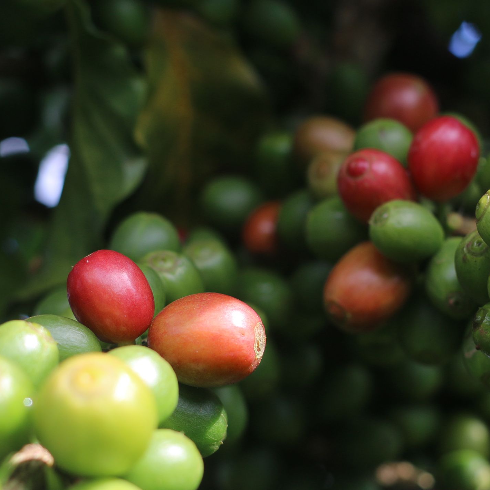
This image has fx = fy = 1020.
Input: What's the depth of the red coffee cherry located at (209, 338) in this frame in inches?
Output: That's 5.1 inches.
Input: Does the red coffee cherry located at (209, 338) measure wider than 1 inch across? Answer yes or no.
Output: no
